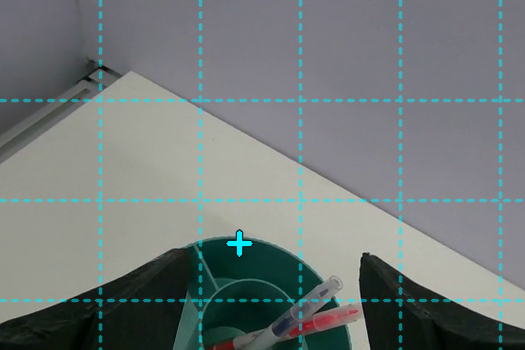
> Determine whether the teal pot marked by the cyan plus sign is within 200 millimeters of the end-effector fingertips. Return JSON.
{"estimate": true}
